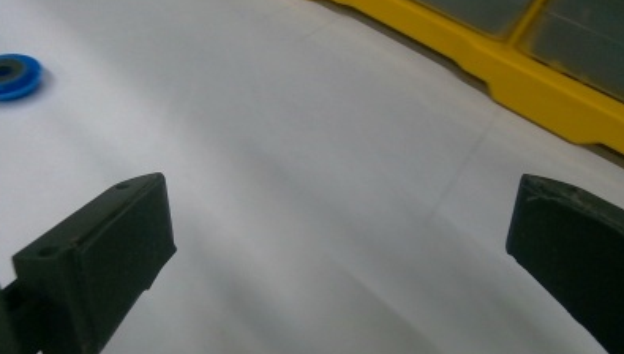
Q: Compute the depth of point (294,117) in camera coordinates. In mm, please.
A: about 171 millimeters
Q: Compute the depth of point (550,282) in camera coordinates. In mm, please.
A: about 79 millimeters
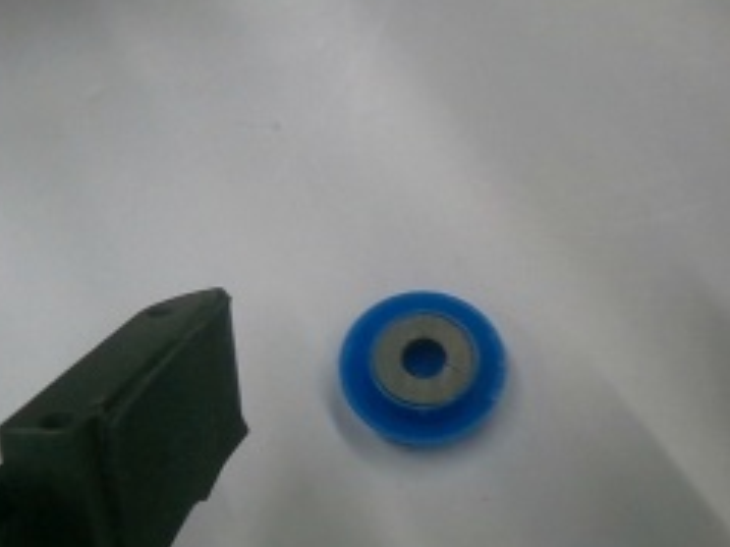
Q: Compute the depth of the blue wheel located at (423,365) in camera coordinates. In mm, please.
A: about 119 millimeters
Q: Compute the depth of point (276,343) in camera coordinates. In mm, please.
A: about 128 millimeters
